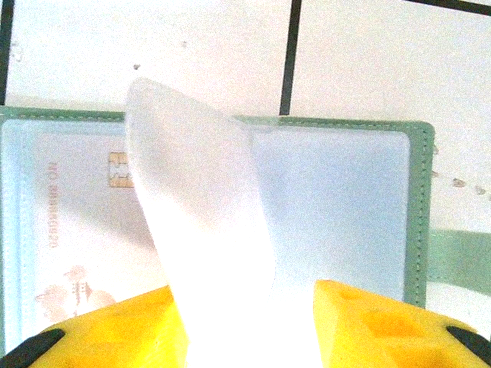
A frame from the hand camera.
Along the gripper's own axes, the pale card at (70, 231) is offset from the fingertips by 59 mm left, 16 mm up and 13 mm forward.
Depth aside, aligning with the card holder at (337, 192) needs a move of 32 mm right and 21 mm up.
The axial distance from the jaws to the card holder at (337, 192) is 30 mm.
